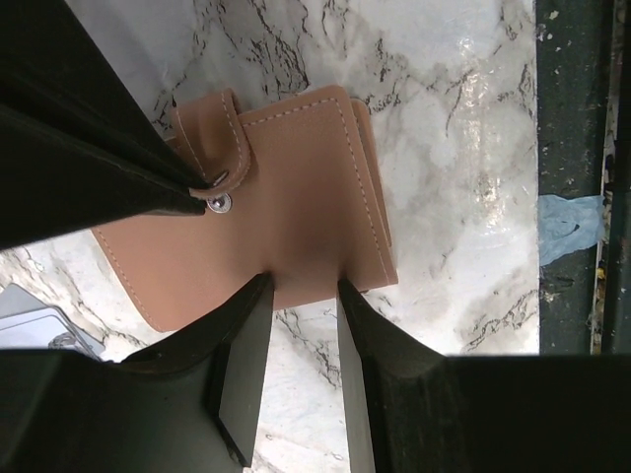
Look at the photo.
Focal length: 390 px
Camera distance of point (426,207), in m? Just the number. 0.147
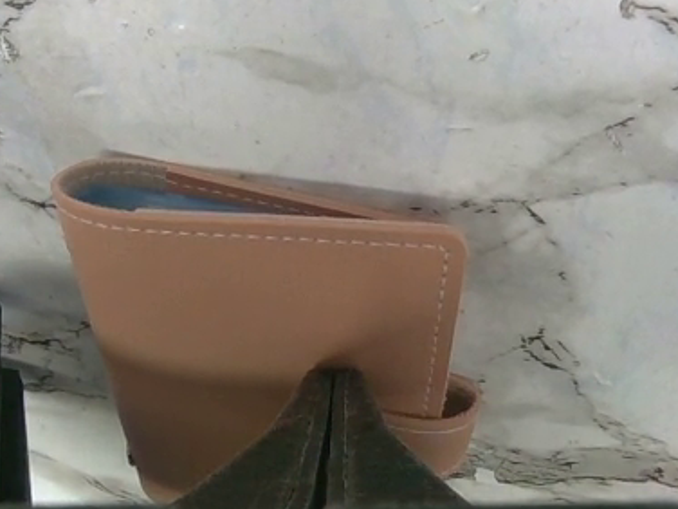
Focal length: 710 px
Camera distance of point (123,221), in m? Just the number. 0.132
